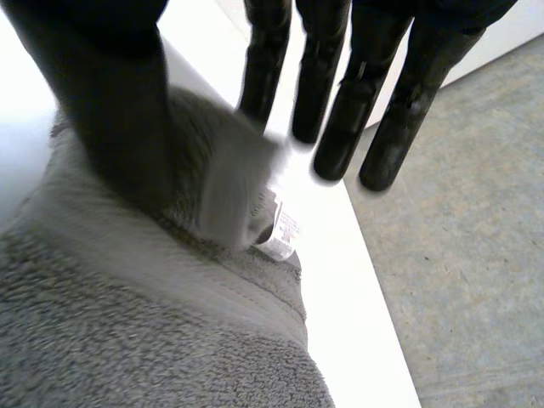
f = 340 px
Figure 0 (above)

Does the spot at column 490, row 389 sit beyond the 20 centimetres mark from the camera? Yes
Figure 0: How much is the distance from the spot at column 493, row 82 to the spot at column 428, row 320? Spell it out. Fifty-two centimetres
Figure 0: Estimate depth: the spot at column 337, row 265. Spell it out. Forty-nine centimetres
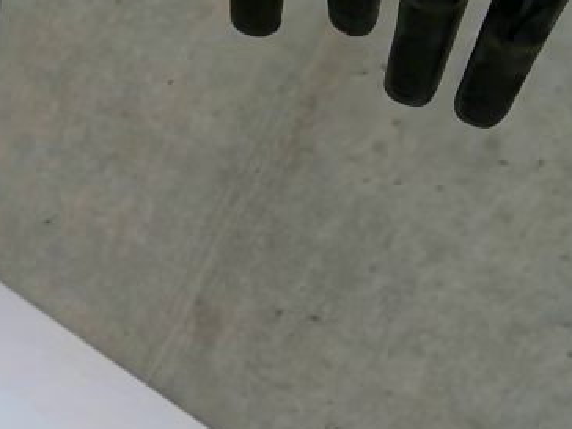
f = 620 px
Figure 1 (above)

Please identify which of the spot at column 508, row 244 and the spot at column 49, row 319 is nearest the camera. The spot at column 508, row 244
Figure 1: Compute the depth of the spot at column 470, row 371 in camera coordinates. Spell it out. Sixty centimetres
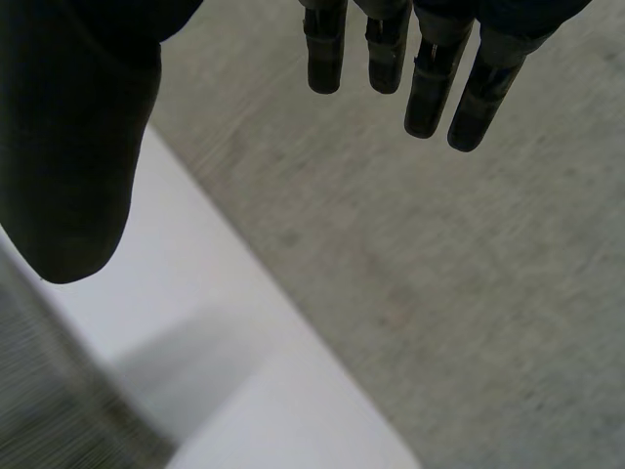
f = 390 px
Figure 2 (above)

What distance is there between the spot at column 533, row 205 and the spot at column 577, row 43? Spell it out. Twenty-one centimetres
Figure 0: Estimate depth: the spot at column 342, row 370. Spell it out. Thirty-four centimetres
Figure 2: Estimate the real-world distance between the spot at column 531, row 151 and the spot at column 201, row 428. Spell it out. Fifty-three centimetres
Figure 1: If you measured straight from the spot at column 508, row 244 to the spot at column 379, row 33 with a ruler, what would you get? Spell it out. Twenty-four centimetres
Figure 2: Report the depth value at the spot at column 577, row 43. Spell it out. Forty-nine centimetres
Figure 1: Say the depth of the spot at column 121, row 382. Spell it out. Sixty-six centimetres
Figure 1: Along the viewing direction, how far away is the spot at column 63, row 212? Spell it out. Seventy-three centimetres
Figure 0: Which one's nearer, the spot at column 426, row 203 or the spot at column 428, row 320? The spot at column 428, row 320
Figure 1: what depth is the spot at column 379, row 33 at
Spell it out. Sixty-four centimetres
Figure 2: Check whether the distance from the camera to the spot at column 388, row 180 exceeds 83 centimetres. No
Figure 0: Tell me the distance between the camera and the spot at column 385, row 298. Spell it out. Sixty-three centimetres
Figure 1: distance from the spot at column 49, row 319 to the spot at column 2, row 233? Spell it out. Thirteen centimetres
